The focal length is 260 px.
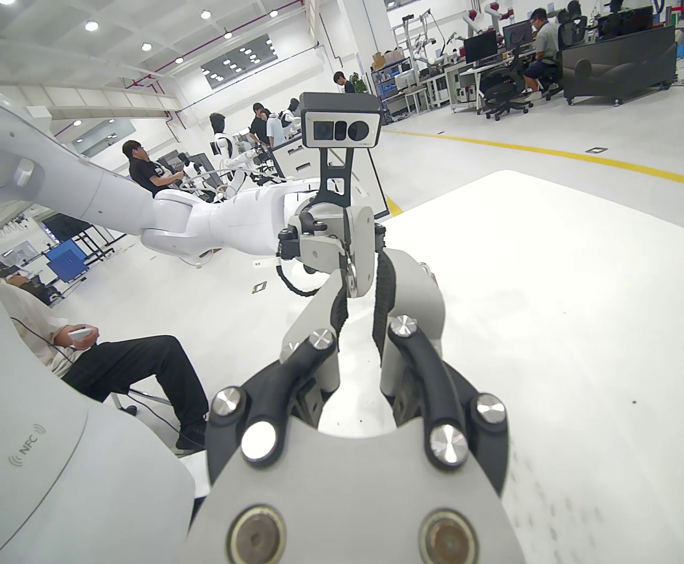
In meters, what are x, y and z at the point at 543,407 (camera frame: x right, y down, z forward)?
(0.180, 0.129, 0.220)

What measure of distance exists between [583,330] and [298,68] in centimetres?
776.4

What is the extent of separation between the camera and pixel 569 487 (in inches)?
6.64

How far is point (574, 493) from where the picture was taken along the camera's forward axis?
6.48 inches

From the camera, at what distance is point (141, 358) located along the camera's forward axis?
3.326ft

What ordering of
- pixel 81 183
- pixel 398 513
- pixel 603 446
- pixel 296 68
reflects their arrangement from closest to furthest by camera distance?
1. pixel 398 513
2. pixel 603 446
3. pixel 81 183
4. pixel 296 68

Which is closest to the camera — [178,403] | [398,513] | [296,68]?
[398,513]

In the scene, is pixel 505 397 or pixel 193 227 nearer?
pixel 505 397

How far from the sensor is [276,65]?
6.040 meters

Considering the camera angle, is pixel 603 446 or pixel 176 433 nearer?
pixel 603 446

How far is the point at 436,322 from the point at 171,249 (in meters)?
0.501

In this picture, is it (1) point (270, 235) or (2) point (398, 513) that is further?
(1) point (270, 235)

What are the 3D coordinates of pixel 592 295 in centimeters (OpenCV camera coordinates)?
(28.8, 3.4, 28.2)

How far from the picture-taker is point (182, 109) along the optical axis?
625.5 cm

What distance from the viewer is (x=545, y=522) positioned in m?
0.160

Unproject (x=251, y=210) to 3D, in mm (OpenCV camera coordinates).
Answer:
(-149, -89, 407)

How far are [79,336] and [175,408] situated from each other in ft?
1.781

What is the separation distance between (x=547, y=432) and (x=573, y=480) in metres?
0.039

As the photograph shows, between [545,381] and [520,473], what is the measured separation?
0.089 metres

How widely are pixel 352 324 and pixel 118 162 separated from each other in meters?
7.943

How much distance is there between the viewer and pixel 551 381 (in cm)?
23.3

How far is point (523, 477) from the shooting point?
0.612 feet

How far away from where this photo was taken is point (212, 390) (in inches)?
60.55
